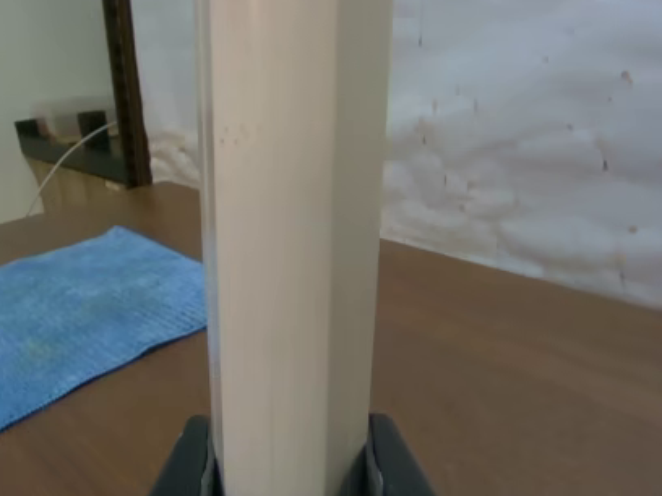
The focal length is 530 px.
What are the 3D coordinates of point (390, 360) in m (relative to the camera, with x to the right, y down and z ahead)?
(0.043, 0.084, 0.401)

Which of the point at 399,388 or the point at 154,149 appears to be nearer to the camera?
the point at 399,388

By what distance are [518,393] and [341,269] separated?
334 millimetres

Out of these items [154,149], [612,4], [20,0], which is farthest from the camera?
[20,0]

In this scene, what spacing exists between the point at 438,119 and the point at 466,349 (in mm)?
246

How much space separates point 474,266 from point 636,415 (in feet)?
0.738

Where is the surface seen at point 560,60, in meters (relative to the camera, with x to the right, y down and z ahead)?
(0.188, -0.154, 0.457)

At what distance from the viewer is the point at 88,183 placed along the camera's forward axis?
1241 mm

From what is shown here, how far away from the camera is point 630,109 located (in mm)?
434

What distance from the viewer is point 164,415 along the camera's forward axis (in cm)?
34.7

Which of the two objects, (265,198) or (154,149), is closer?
(265,198)

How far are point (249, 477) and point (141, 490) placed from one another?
0.262 m

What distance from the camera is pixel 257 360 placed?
0.066 meters

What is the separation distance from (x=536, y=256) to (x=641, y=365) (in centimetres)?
15.1

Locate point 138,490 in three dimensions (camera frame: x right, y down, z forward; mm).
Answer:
(-109, 138, 289)

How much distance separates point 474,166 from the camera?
533 mm

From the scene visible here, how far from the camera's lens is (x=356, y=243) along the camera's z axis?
67mm

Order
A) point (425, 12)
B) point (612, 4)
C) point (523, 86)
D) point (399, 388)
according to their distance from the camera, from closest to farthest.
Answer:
1. point (399, 388)
2. point (612, 4)
3. point (523, 86)
4. point (425, 12)

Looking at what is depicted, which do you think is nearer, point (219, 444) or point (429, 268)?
point (219, 444)

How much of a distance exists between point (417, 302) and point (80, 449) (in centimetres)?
29.6

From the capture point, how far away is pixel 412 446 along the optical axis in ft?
1.047

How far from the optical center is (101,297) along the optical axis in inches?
19.94

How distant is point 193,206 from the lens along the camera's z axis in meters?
0.769
